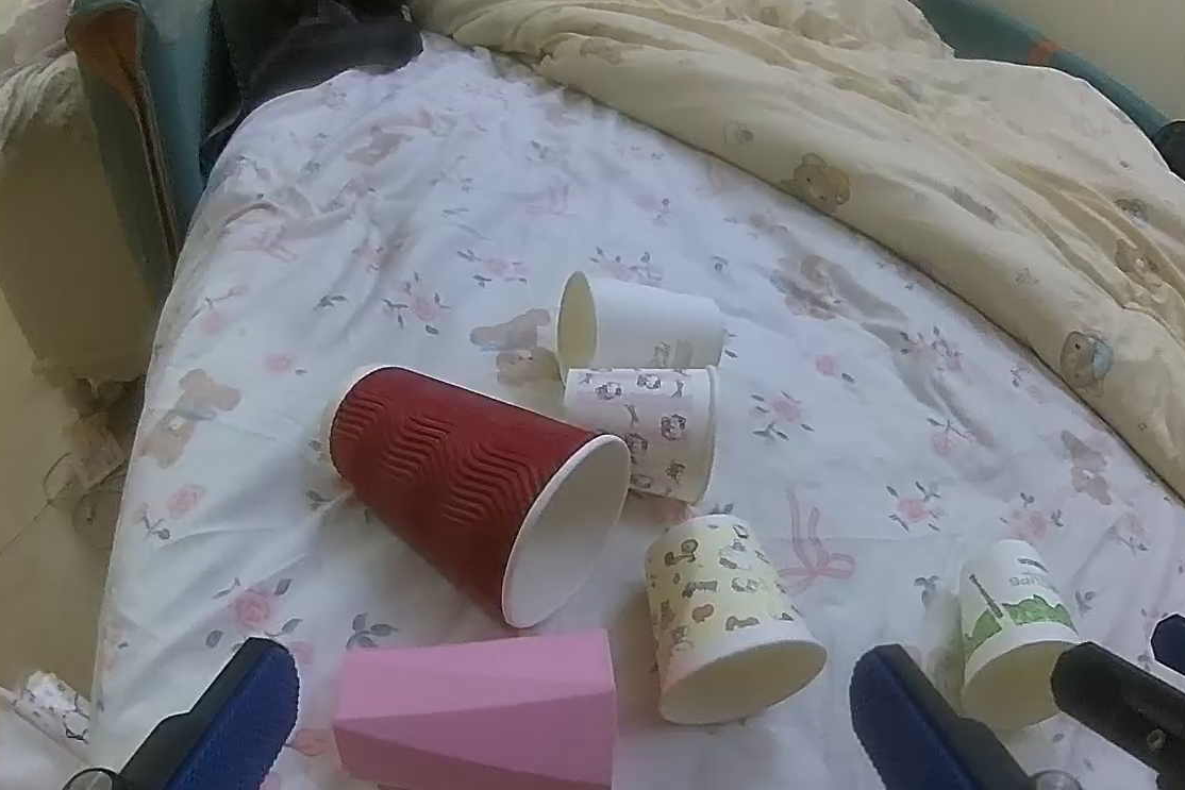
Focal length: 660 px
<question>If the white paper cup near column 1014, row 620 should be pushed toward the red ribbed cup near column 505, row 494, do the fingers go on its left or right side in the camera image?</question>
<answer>right</answer>
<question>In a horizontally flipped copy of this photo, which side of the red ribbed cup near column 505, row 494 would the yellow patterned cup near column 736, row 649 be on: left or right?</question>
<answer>left</answer>
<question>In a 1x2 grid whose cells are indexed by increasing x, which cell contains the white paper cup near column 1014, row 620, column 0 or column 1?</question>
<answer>column 1</answer>
